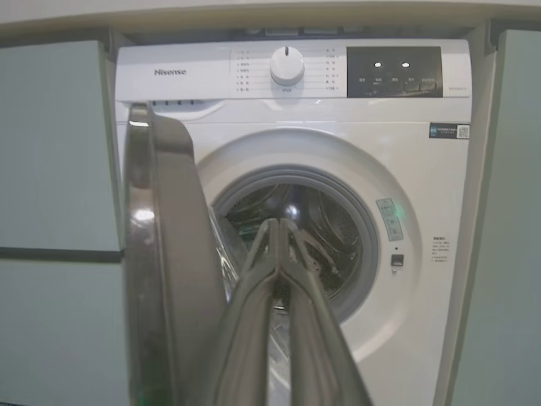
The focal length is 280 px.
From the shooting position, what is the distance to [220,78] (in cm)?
45.5

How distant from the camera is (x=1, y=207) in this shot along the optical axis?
21.52 inches

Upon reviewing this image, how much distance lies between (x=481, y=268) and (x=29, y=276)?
876 mm

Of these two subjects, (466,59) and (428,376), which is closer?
(466,59)

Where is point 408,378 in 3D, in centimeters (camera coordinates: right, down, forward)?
(27.0, 34.4, 53.1)

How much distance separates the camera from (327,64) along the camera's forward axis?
434mm

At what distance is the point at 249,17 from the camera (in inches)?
16.64

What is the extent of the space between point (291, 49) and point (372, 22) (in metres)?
0.135

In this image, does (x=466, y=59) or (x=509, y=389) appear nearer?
(x=466, y=59)

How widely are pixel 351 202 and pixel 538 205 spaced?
1.059ft

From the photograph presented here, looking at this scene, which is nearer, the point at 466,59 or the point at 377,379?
the point at 466,59

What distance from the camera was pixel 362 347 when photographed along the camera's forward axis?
54.0cm

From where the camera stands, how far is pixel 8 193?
53.7cm

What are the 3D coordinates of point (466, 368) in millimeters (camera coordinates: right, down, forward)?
(385, 326, 519)

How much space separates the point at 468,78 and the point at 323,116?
23.9cm

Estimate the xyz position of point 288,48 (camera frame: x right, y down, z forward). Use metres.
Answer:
(0.028, -0.242, 0.424)

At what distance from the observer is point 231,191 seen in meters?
0.510

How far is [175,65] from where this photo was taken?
18.08 inches

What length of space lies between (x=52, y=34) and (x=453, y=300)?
2.805 ft

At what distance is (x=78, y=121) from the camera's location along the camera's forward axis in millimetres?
490

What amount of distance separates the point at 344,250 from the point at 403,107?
26.6cm
